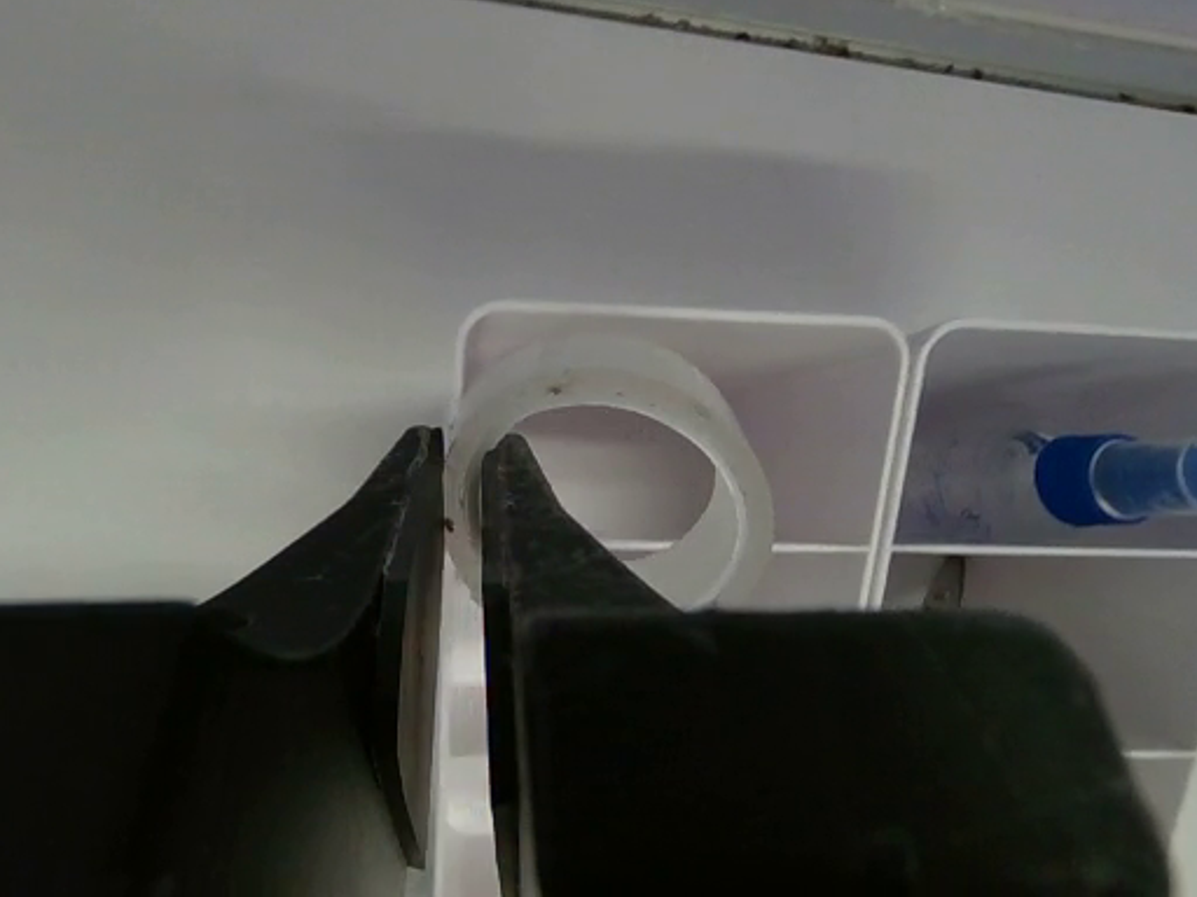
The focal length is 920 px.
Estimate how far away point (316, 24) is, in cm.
32.4
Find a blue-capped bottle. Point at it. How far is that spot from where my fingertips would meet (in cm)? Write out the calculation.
Where the fingertips would meet: at (466, 449), depth: about 14.9 cm
Blue-capped bottle: at (987, 487), depth: about 23.8 cm
Ahead = object depth - fingertip depth = 23.8 - 14.9 = 8.9 cm
Right of the fingertips: about 13.3 cm
Down from the fingertips: about 2.0 cm
Total distance = sqrt(ahead^2 + right^2 + down^2) = sqrt(8.9^2 + 13.3^2 + 2.0^2) = 16.1 cm
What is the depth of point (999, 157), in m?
0.341
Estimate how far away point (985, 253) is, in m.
0.334
